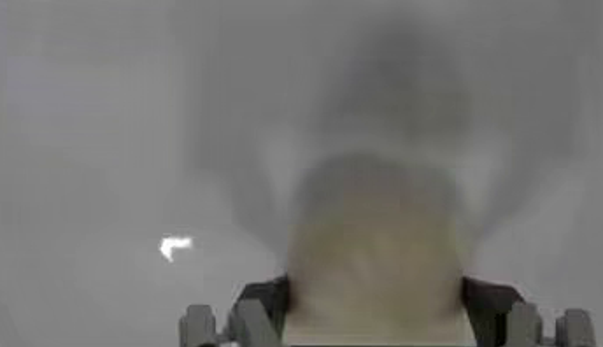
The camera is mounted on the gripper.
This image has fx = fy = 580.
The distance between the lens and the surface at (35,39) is 22.4 cm.
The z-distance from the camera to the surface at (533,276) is 24.7 cm.
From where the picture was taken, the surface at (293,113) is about 23.8 cm away.
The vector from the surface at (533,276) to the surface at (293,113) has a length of 12.7 cm.
